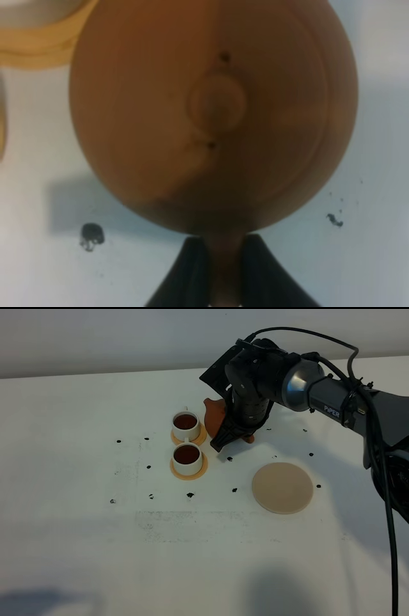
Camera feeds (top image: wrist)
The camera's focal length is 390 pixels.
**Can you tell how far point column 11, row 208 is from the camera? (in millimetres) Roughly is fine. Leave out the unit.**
150

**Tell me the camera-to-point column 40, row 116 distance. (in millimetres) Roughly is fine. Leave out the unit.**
149

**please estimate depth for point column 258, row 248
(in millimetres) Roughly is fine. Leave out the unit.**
105

